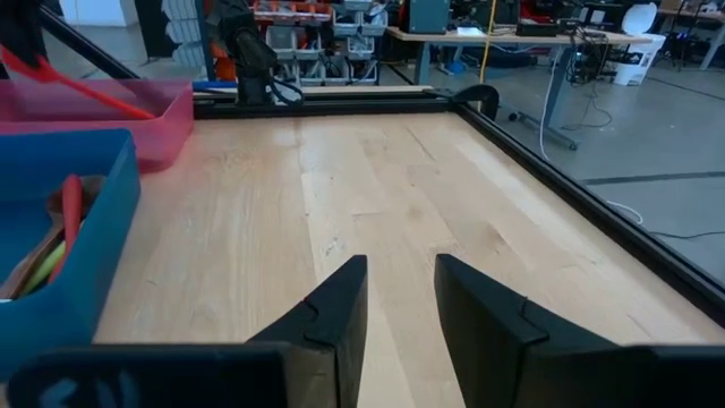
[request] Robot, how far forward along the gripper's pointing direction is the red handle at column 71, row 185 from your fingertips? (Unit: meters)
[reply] 0.246 m.
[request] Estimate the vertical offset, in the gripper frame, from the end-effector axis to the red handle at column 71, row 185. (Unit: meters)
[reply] Down 0.050 m.
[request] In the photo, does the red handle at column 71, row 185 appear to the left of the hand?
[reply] Yes.
